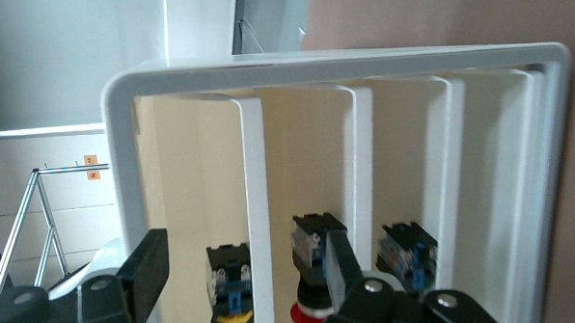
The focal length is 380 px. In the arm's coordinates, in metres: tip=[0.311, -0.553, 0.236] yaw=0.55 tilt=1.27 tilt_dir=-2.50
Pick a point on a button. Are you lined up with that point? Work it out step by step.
Button: pixel (230, 314)
Where the gripper would land if it went straight down: right of the image
Offset right in the image: about -0.068 m
Offset up in the image: about -0.079 m
Image right, in the arm's axes = (cos(yaw), sin(yaw)) = (cos(0.55), sin(0.55)) = (0.853, 0.523)
Image up, in the arm's axes = (-sin(yaw), cos(yaw)) = (-0.523, 0.853)
Move = offset right * image right + offset up * image up = -0.068 * (0.853, 0.523) + (-0.079) * (-0.523, 0.853) = (-0.017, -0.103) m
New position = tip + move = (0.311, -0.553) + (-0.017, -0.103) = (0.294, -0.656) m
Length of the move = sqrt((-0.017)^2 + (-0.103)^2) = 0.104 m
Lined up (within 0.02 m)? 0.104 >= 0.02, so no
